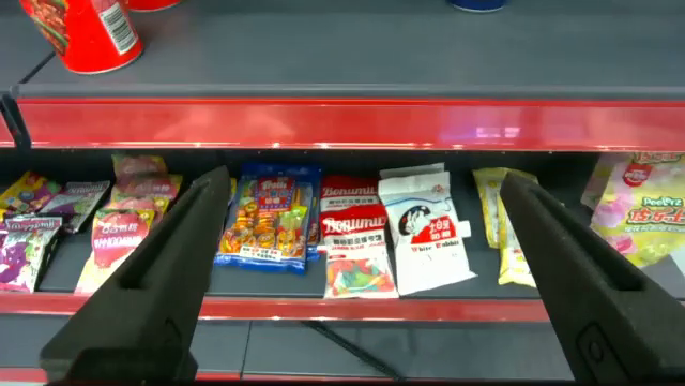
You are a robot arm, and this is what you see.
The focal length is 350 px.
Operator: Jaw opening for the snack bags in metres?
Robot: Around 0.104 m
Operator: In the real world, how long is the snack bags in metres?
Robot: Around 0.165 m
